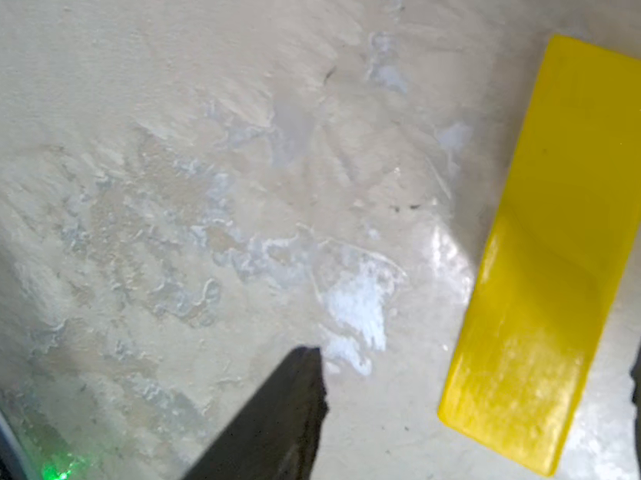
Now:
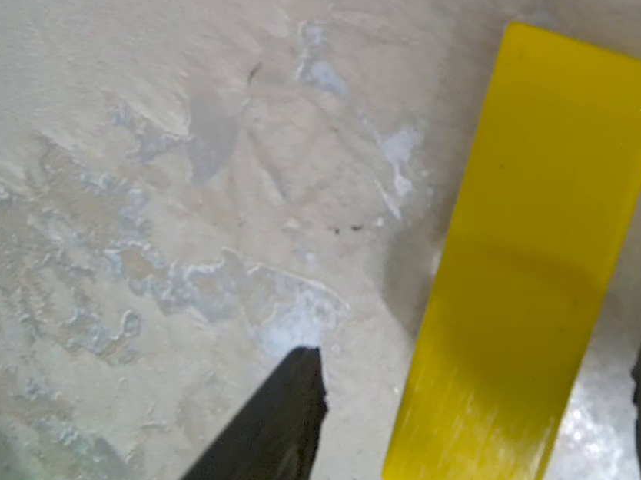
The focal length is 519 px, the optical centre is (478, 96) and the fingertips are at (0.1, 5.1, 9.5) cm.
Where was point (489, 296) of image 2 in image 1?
[530, 261]
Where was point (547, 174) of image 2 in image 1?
[580, 160]
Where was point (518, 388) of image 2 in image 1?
[553, 337]
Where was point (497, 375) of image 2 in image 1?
[535, 329]
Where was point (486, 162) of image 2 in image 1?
[528, 153]
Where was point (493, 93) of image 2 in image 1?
[537, 94]
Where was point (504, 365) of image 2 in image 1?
[542, 318]
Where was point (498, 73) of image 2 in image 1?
[541, 77]
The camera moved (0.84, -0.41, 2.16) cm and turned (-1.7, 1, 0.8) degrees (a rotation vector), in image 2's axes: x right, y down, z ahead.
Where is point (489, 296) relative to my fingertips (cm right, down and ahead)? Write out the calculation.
Match in image 1: (530, 261)
Lens distortion: small
Corrected for the turn = (530, 261) rotated by (1.7, -1, -0.8) degrees = (523, 243)
Shift in y = 243 - 296 = -53 px
Pixels from centre = 243 - 96 = 147 px
Depth = (focal length * move down - pixels from centre * move ahead) / shift = (519 * (-0.41) - 147 * 2.16) / (-53) = (-212.79 - 317.52) / (-53) = -530.31 / (-53) = 10.0 cm
Right of the camera: about 0.2 cm
Down from the camera: about 3.6 cm
Offset = (right, down, depth) - fingertips = (0.2, 3.6, 10.0) - (0.1, 5.1, 9.5) = (0.1, -1.5, 0.5) cm
Between the fingers? maybe
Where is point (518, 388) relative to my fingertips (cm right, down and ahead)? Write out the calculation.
Match in image 1: (553, 337)
Lens distortion: small
Corrected for the turn = (553, 337) rotated by (1.7, -1, -0.8) degrees = (546, 317)
Shift in y = 317 - 388 = -71 px
Pixels from centre = 317 - 96 = 221 px
Depth = (focal length * move down - pixels from centre * move ahead) / shift = (519 * (-0.41) - 221 * 2.16) / (-71) = (-212.79 - 477.36) / (-71) = -690.15 / (-71) = 9.7 cm
Right of the camera: about 0.8 cm
Down from the camera: about 5.1 cm
Offset = (right, down, depth) - fingertips = (0.8, 5.1, 9.7) - (0.1, 5.1, 9.5) = (0.7, 0.0, 0.2) cm
Between the fingers? yes
